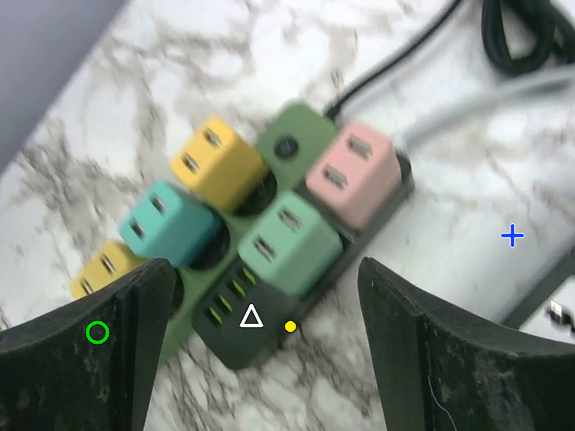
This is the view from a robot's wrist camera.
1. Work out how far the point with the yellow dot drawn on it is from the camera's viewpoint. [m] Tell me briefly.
Looks like 0.233 m.
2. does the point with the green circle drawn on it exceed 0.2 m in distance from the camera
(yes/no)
no
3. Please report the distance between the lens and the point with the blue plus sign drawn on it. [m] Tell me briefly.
Roughly 0.221 m from the viewpoint.
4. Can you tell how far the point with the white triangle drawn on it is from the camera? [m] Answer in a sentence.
It's about 0.224 m away.
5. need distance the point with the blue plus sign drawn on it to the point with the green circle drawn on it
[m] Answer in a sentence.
It comes to 0.216 m.
